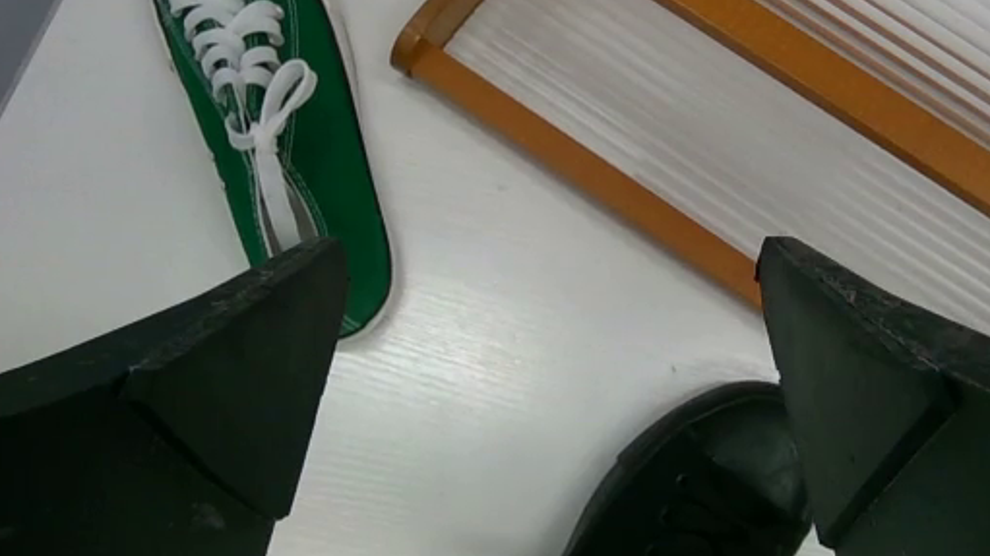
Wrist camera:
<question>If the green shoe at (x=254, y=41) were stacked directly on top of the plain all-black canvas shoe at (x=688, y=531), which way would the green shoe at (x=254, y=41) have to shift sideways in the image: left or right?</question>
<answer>Right</answer>
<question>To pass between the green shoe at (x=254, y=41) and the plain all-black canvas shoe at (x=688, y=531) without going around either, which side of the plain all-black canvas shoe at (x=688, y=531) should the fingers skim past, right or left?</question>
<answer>Left</answer>
